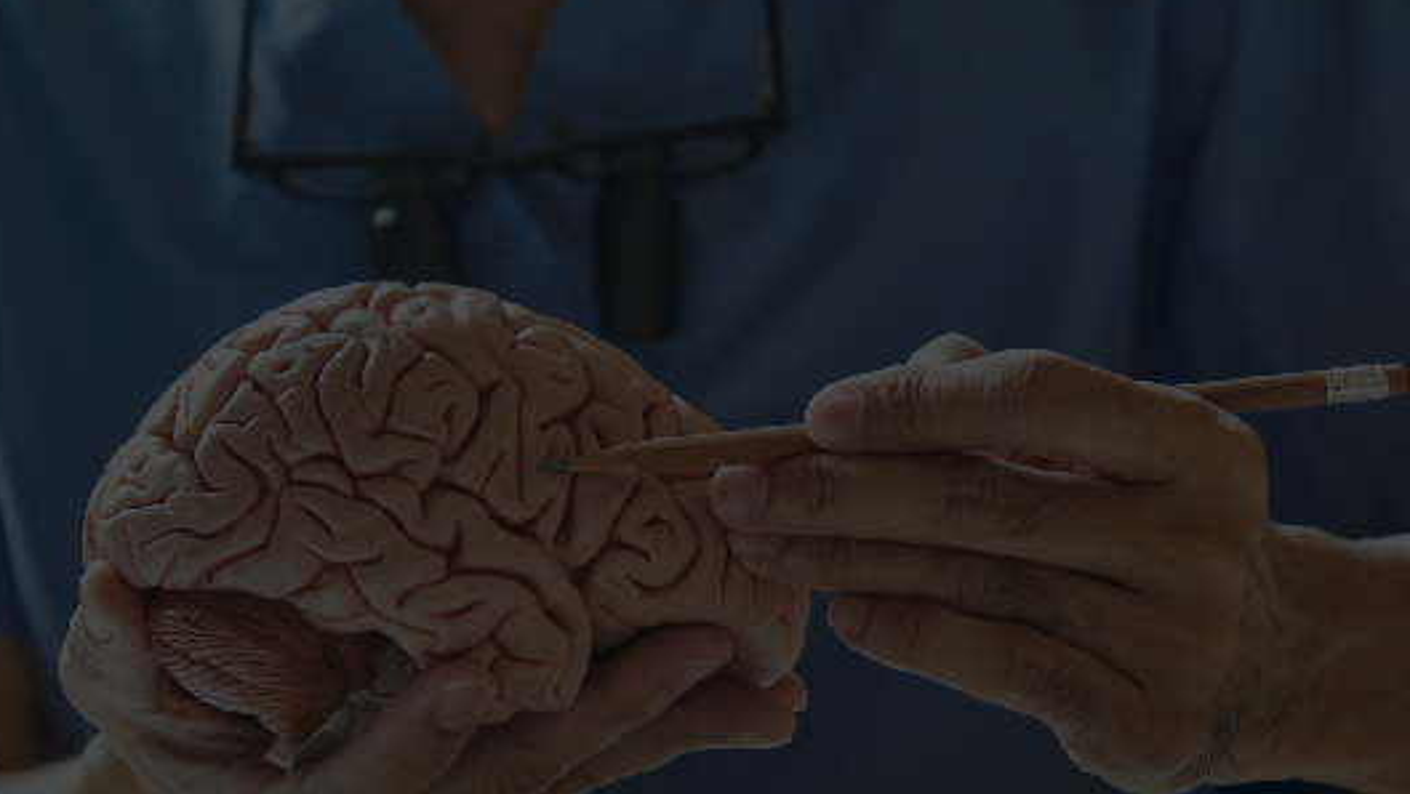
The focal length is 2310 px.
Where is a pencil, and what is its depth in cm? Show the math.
Location: (795, 438)
Edge pixels: (539, 470), (1403, 374)
Apparent size = sqrt((1403 - 539)**2 + (470 - 374)**2) = 869 px
True size ~ 18.0 cm
Depth = focal length * true size / apparent size = 2310 * 18.0 / 869 = 47.8 cm
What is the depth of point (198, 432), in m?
0.51
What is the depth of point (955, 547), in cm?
48.0
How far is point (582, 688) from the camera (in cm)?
51.9
